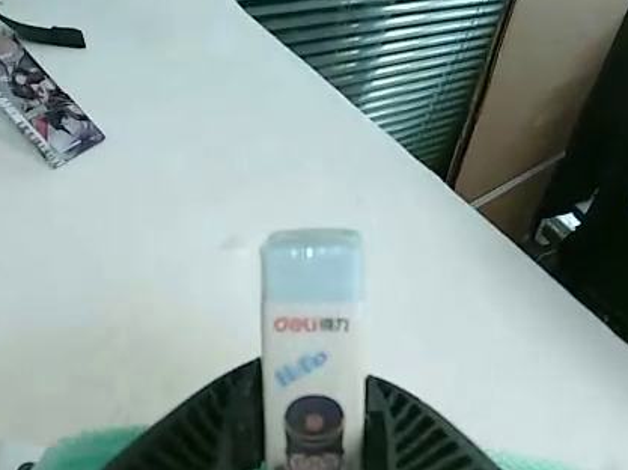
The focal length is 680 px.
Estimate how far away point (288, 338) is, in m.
0.112
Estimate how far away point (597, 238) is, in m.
0.688
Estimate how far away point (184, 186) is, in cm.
47.6
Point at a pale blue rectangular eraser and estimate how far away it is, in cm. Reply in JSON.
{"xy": [315, 280], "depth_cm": 10.9}
